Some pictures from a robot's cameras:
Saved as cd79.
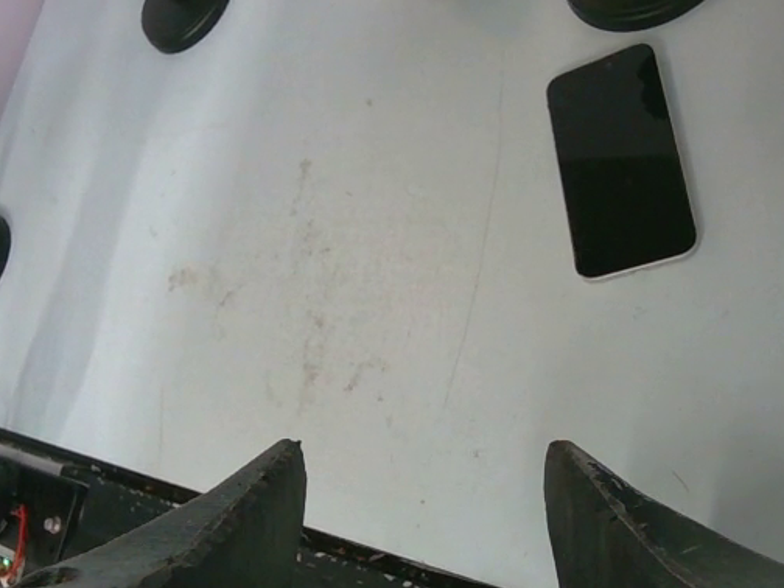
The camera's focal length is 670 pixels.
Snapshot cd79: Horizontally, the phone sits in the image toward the right.
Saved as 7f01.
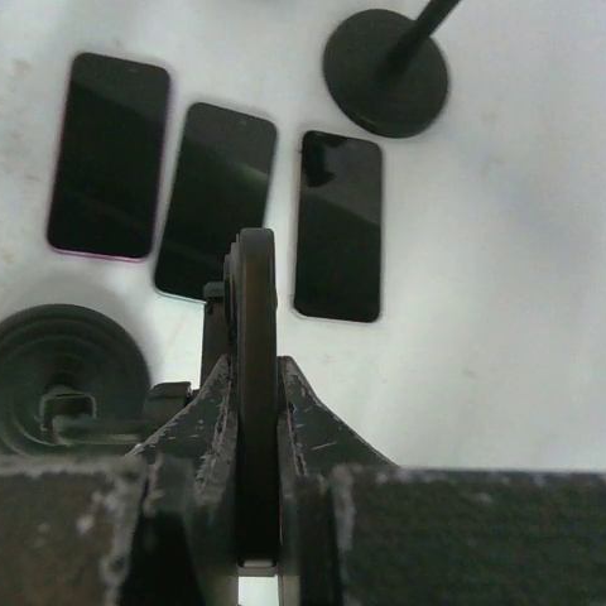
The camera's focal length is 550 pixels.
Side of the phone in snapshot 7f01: left.
